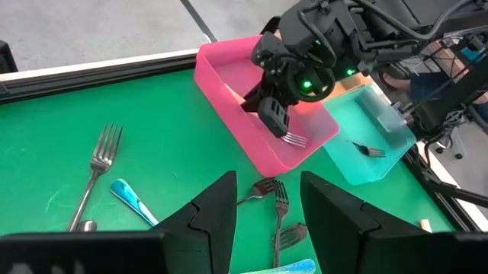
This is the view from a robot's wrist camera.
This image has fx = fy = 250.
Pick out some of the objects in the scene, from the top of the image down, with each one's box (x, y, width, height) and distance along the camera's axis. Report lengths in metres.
pink plastic bin: [194, 36, 145, 141], 0.498 m
teal plastic bin: [323, 84, 93, 101], 0.683 m
silver fork: [67, 123, 56, 108], 0.323 m
silver fork: [352, 142, 34, 16], 0.590 m
silver fork: [237, 177, 38, 29], 0.406 m
blue handled utensil: [110, 179, 49, 47], 0.309 m
silver fork: [273, 181, 16, 87], 0.409 m

